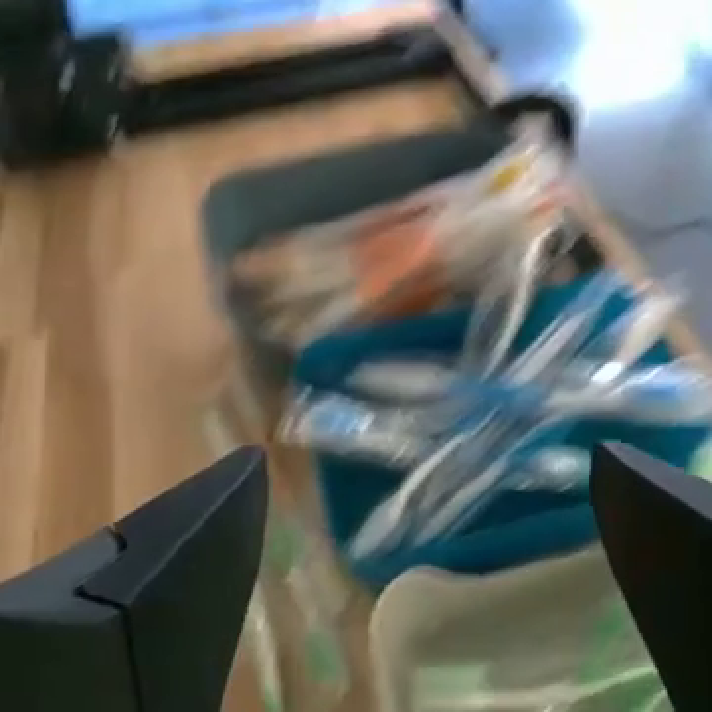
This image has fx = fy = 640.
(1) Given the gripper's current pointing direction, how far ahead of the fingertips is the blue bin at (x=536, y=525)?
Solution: 13.1 centimeters in the pointing direction.
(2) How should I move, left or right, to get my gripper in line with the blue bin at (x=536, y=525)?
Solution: For the blue bin at (x=536, y=525), it's right.
